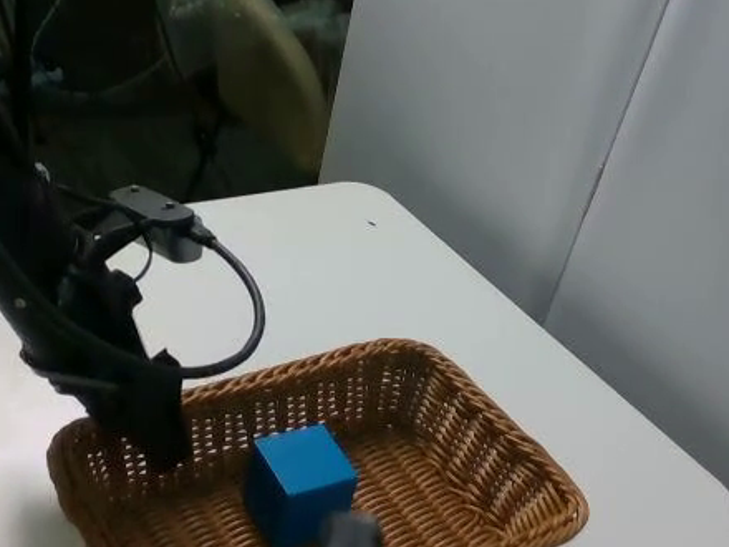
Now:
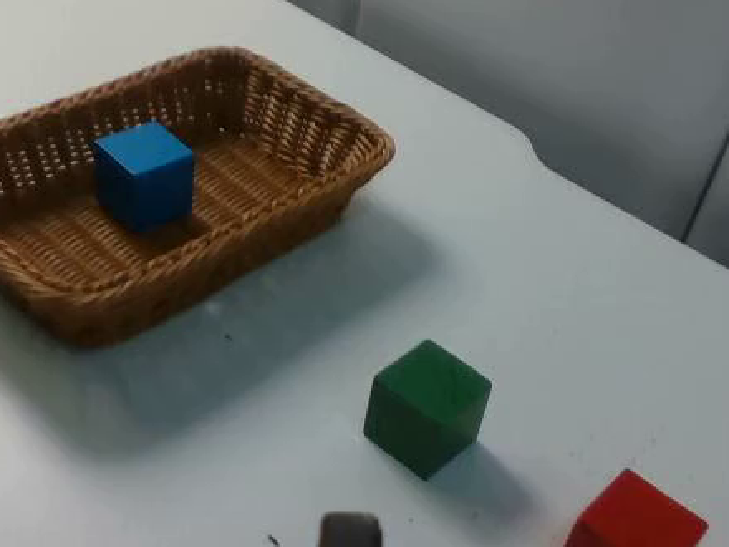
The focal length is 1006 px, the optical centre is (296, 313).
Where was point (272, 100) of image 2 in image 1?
[452, 411]
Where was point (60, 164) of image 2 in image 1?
[211, 448]
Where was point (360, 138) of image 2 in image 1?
[547, 488]
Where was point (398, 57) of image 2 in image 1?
[592, 356]
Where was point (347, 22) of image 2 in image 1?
[539, 309]
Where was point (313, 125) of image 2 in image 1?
[494, 454]
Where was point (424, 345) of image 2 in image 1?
out of view
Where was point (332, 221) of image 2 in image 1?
out of view
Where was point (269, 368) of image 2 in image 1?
out of view
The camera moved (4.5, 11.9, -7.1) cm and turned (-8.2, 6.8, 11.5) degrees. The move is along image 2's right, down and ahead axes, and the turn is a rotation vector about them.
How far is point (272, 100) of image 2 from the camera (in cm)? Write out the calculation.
In image 1: (452, 411)
Lens distortion: small
Without the rotation = (452, 411) rotated by (8.2, -6.8, -11.5) degrees = (334, 246)
Parallax in y = 246 - 100 = 146 px
Pixels from centre = 246 - 313 = -67 px
Depth = (focal length * move down - pixels from centre * move ahead) / parallax = (1006 * 11.9 - (-67) * (-7.1)) / 146 = (11971.4 - 475.7) / 146 = 11495.7 / 146 = 78.7 cm
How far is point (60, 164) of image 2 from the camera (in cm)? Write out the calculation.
In image 1: (211, 448)
Lens distortion: small
Without the rotation = (211, 448) rotated by (8.2, -6.8, -11.5) degrees = (106, 331)
Parallax in y = 331 - 164 = 167 px
Pixels from centre = 331 - 313 = 18 px
Depth = (focal length * move down - pixels from centre * move ahead) / parallax = (1006 * 11.9 - 18 * (-7.1)) / 167 = (11971.4 - (-127.8)) / 167 = 12099.2 / 167 = 72.5 cm
